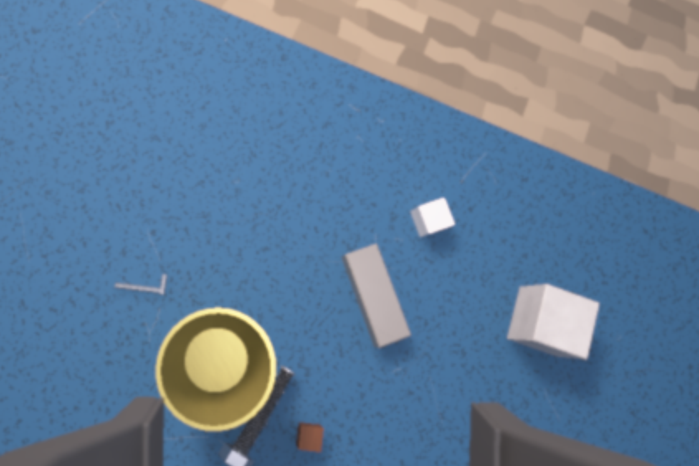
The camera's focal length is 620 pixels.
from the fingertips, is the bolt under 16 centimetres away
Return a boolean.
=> False
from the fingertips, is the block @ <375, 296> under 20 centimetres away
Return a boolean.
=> False
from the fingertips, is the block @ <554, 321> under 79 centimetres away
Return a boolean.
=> True
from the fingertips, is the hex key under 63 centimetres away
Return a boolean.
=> True
